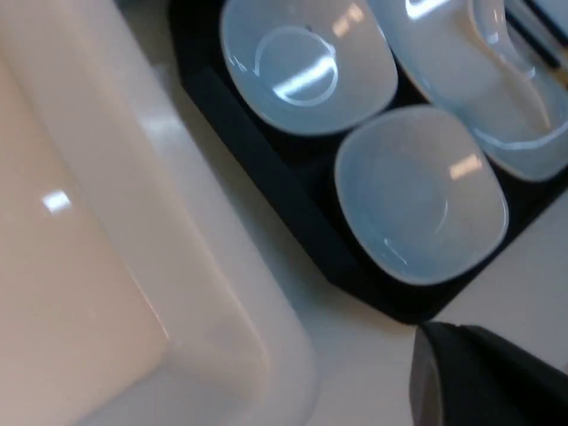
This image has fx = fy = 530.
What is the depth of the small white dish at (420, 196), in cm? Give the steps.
Actual size ≈ 12.1 cm
Opposite edges: (377, 118), (461, 273)
Apparent size = √((461 - 377)² + (273 - 118)²) = 176 px
Distance from the camera = focal length × actual size / apparent size = 530 × 12.1 / 176 = 36.4 cm
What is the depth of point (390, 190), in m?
0.381
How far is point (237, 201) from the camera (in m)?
0.352
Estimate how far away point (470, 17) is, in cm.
43.9
